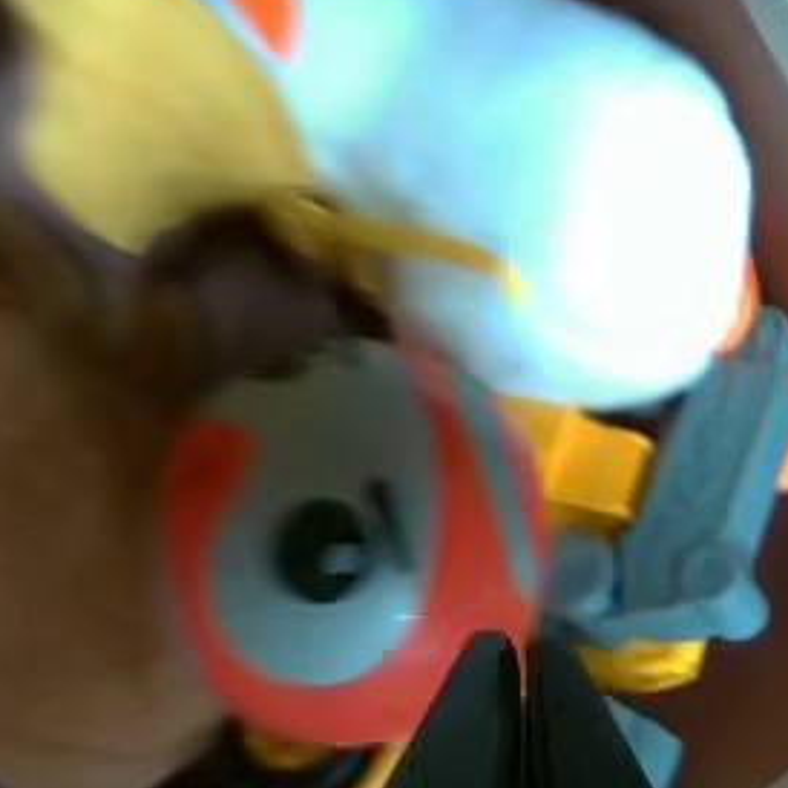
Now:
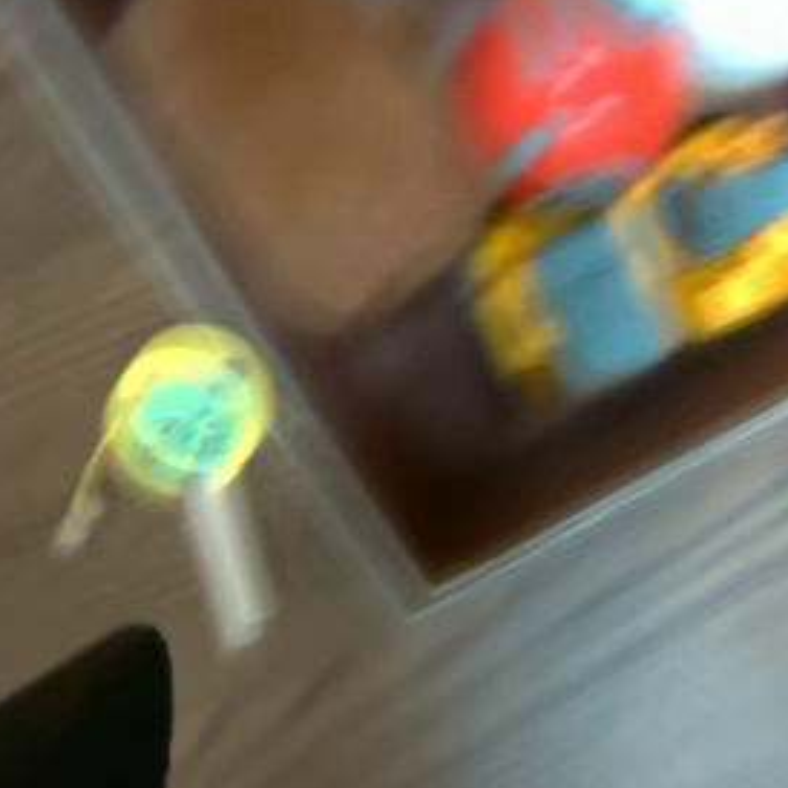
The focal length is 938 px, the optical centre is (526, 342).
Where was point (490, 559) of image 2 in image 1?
out of view
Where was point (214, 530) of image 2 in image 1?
out of view
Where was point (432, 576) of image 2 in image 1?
out of view
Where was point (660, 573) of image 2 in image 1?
out of view
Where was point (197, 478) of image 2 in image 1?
out of view
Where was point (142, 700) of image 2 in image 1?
on the gripper
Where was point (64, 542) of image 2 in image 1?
out of view
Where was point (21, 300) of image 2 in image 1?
out of view
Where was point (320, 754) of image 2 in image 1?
out of view
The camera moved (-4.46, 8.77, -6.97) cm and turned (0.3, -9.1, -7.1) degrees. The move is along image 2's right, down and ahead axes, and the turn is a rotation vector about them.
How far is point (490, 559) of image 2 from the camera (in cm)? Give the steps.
Match in image 1: out of view, so can't triangulate
Estimated depth ≈ 23.2 cm
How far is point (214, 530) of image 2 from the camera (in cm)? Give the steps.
Match in image 1: out of view, so can't triangulate
Estimated depth ≈ 32.0 cm
